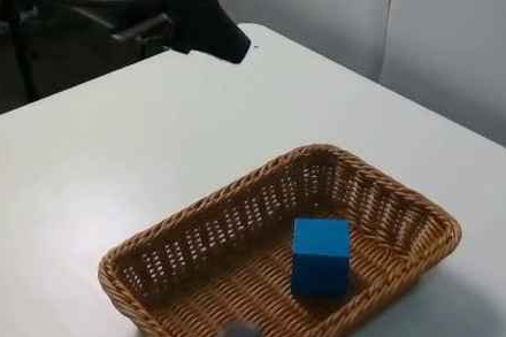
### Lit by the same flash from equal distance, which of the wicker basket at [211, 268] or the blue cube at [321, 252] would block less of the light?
the blue cube

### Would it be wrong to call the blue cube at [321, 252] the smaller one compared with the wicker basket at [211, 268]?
no

